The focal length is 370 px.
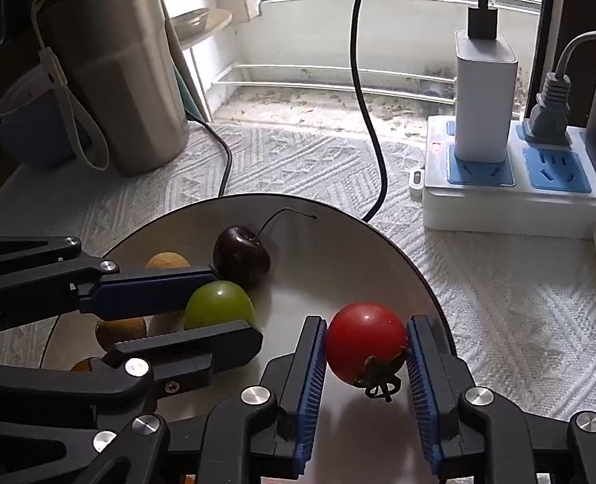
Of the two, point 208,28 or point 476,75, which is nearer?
point 476,75

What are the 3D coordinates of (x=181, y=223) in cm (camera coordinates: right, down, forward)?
(-5.9, -0.9, 18.0)

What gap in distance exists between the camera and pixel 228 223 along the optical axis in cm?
17.7

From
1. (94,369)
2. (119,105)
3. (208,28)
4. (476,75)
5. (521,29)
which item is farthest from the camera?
(521,29)

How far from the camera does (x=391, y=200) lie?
7.84 inches

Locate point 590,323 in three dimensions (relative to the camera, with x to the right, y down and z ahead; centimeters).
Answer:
(12.6, 3.8, 12.2)

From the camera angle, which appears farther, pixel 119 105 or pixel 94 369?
pixel 119 105

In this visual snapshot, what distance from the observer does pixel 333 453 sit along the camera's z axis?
0.116 metres

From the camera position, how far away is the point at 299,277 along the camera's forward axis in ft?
0.540

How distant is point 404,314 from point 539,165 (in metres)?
0.109

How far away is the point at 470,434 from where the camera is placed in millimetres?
67

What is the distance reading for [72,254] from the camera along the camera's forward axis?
14.0 centimetres

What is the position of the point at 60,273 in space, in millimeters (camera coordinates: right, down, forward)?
(-93, 13, 121)

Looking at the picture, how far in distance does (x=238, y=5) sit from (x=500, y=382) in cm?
192.8

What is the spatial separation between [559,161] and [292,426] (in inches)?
7.00

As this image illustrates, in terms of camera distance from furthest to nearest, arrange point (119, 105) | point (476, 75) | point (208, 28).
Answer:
point (208, 28) > point (119, 105) > point (476, 75)

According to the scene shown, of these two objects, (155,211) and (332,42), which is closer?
(155,211)

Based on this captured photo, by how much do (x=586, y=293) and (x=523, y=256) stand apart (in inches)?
1.46

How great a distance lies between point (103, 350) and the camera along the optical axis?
0.520 ft

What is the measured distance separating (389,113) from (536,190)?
153.8 cm

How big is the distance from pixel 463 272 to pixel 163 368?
13.1 centimetres

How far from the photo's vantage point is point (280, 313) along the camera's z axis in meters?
0.160

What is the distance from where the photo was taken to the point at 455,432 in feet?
0.224
